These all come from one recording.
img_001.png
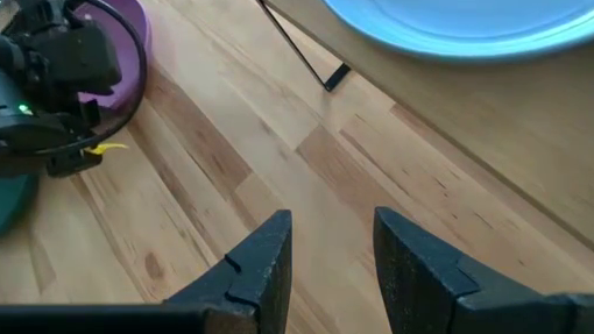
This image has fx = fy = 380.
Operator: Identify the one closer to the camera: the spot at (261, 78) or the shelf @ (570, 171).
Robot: shelf @ (570, 171)
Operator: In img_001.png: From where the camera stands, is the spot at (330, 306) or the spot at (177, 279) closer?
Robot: spot at (330, 306)
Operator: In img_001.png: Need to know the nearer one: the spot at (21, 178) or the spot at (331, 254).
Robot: spot at (331, 254)
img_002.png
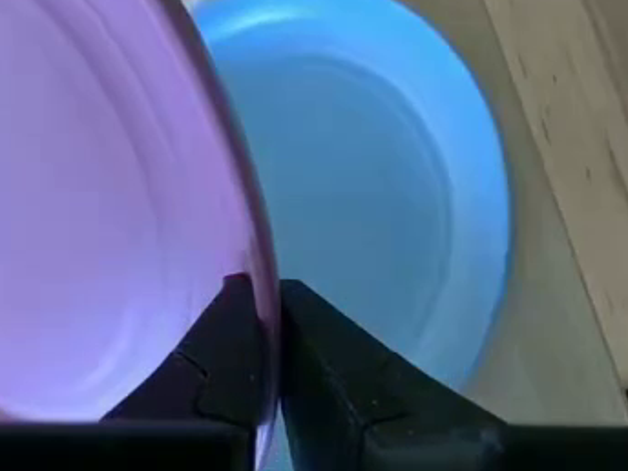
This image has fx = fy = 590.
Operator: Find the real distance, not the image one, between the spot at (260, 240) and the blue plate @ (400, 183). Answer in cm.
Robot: 13.1
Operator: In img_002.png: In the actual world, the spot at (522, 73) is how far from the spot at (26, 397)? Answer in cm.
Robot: 32.0
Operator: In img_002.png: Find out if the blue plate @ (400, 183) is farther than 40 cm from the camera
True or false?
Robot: false
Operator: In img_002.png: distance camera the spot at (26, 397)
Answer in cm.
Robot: 15.7
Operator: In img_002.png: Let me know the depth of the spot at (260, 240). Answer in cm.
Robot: 9.2
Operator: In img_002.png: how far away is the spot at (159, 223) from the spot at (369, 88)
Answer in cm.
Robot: 12.6
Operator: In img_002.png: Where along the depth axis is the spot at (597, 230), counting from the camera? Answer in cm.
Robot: 33.5
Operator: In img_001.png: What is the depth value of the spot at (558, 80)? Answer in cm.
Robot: 17.4
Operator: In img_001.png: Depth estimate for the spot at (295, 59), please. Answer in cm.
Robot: 40.9
